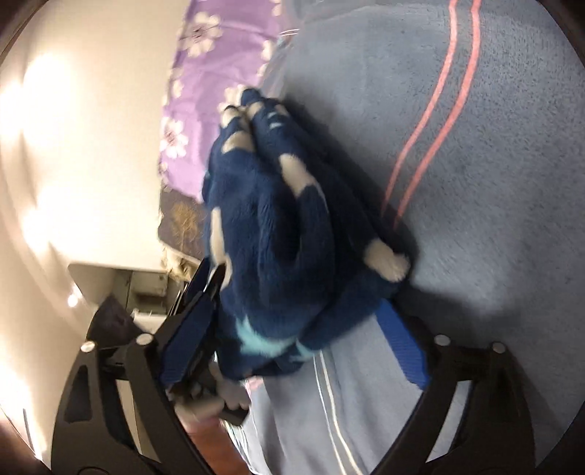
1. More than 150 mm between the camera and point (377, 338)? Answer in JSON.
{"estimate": false}
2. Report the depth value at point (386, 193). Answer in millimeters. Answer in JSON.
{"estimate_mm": 116}
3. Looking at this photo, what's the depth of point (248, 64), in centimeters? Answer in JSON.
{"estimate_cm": 74.2}
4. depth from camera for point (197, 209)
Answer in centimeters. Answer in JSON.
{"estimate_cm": 127.8}
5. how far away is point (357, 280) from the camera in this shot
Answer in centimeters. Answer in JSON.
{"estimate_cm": 10.4}
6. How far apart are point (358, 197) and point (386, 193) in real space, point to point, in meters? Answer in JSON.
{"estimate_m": 0.024}
